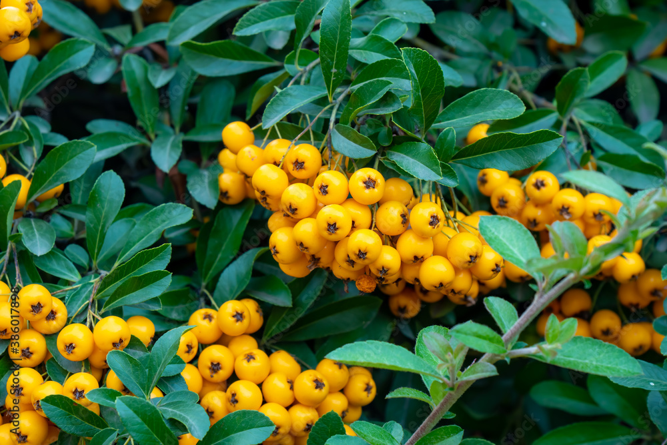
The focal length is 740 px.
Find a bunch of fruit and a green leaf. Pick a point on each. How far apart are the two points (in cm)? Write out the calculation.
Bunch of fruit: pixel (358, 224), depth ≈ 18.9 cm
Green leaf: pixel (382, 357), depth ≈ 15.5 cm
Difference across the image ≈ 2.8 cm
Depth difference = 18.9 − 15.5 = 3.4 cm
Straight-line distance = √(difference across the image² + depth difference²) = √(2.8² + 3.4²) = 4.4 cm
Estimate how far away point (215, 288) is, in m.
0.23
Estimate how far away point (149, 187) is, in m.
0.26
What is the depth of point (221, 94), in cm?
24.9
